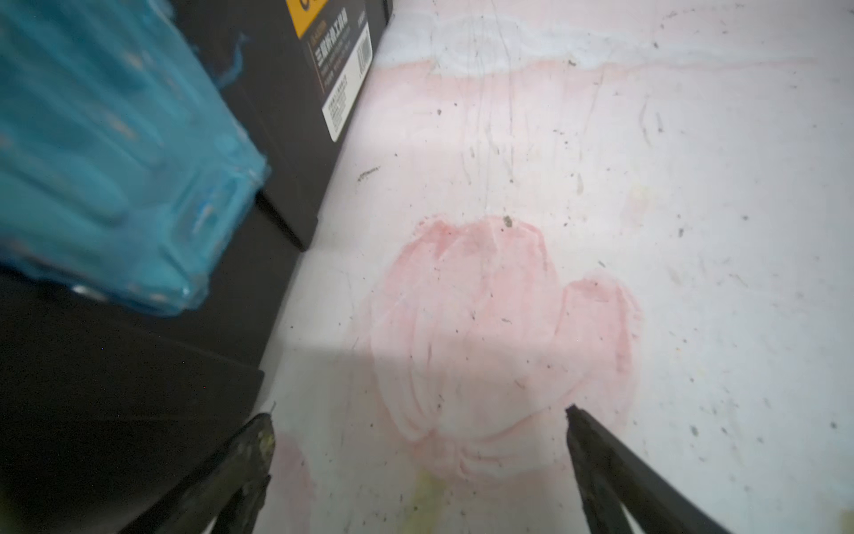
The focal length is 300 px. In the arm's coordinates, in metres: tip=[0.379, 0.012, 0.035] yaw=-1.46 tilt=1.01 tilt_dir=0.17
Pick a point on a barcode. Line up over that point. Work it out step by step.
Barcode: at (366, 54)
Spot straight below the gripper: (426, 432)
Offset right in the picture ≈ -0.035 m
Offset up in the picture ≈ 0.196 m
Picture right, in the arm's axes = (cos(yaw), sin(yaw)) = (cos(-1.46), sin(-1.46)) = (0.111, -0.994)
Picture up, in the arm's axes = (-sin(yaw), cos(yaw)) = (0.994, 0.111)
Move = offset right × picture right + offset up × picture up = -0.035 × (0.111, -0.994) + 0.196 × (0.994, 0.111) = (0.191, 0.057) m
Target = tip + move = (0.379, 0.012) + (0.191, 0.057) = (0.570, 0.069) m
Length of the move = √(0.191² + 0.057²) = 0.199 m
Already lined up (within 0.02 m)? 0.199 ≥ 0.02, so no
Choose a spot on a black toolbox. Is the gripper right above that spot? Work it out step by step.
Black toolbox: at (286, 115)
Spot straight below the gripper: (426, 432)
Offset right in the picture ≈ -0.048 m
Offset up in the picture ≈ 0.096 m
Picture right, in the arm's axes = (cos(yaw), sin(yaw)) = (cos(-1.46), sin(-1.46)) = (0.111, -0.994)
Picture up, in the arm's axes = (-sin(yaw), cos(yaw)) = (0.994, 0.111)
Move = offset right × picture right + offset up × picture up = -0.048 × (0.111, -0.994) + 0.096 × (0.994, 0.111) = (0.090, 0.058) m
Target = tip + move = (0.379, 0.012) + (0.090, 0.058) = (0.469, 0.070) m
Length of the move = √(0.090² + 0.058²) = 0.107 m
Lined up (within 0.02 m)? 0.107 ≥ 0.02, so no
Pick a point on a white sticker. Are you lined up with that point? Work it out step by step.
White sticker: at (346, 102)
Spot straight below the gripper: (426, 432)
Offset right in the picture ≈ -0.042 m
Offset up in the picture ≈ 0.154 m
Picture right, in the arm's axes = (cos(yaw), sin(yaw)) = (cos(-1.46), sin(-1.46)) = (0.111, -0.994)
Picture up, in the arm's axes = (-sin(yaw), cos(yaw)) = (0.994, 0.111)
Move = offset right × picture right + offset up × picture up = -0.042 × (0.111, -0.994) + 0.154 × (0.994, 0.111) = (0.148, 0.059) m
Target = tip + move = (0.379, 0.012) + (0.148, 0.059) = (0.527, 0.071) m
Length of the move = √(0.148² + 0.059²) = 0.159 m
Lined up (within 0.02 m)? 0.159 ≥ 0.02, so no
